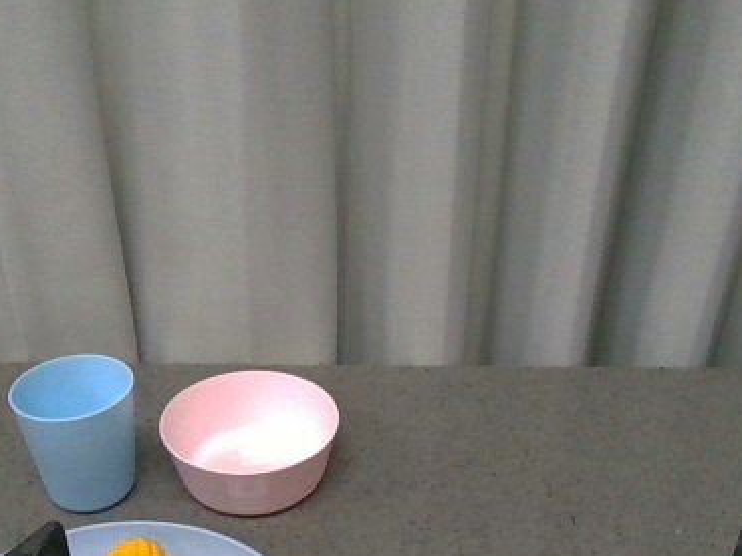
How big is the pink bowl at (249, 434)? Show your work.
Physical size ≈ 11.3 cm
Edges: (164, 443), (331, 443)
Size in pixels = 331 - 164 = 167 px
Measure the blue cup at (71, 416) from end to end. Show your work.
Physical size ≈ 10.3 cm
Edges: (68, 355), (77, 510)
Size in pixels = √((77 - 68)² + (510 - 355)²) = 155 px
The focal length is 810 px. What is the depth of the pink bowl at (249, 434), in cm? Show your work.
Depth = focal length × physical size / size in pixels = 810 × 11.3 / 167 = 54.8 cm
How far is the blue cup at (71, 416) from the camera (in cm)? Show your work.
Depth = focal length × physical size / size in pixels = 810 × 10.3 / 155 = 53.8 cm
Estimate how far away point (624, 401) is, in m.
0.642
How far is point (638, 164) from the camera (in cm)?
64.1
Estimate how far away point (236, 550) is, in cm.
45.8
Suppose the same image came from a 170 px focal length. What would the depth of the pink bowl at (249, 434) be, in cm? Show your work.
Depth = focal length × physical size / size in pixels = 170 × 11.3 / 167 = 11.5 cm
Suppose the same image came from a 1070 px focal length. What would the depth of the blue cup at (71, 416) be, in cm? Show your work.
Depth = focal length × physical size / size in pixels = 1070 × 10.3 / 155 = 71.1 cm
